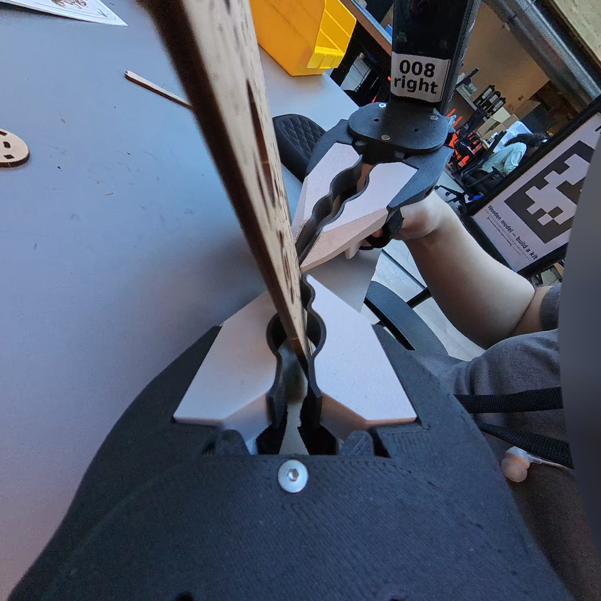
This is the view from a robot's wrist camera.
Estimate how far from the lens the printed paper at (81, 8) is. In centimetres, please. 21.8 cm.
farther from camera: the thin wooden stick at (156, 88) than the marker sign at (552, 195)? No.
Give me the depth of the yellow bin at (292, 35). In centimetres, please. 39.8 cm.
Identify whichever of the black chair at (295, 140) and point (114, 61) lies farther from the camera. The black chair at (295, 140).
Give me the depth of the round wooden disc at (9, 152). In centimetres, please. 12.9 cm.
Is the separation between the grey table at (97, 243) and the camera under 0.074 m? No.
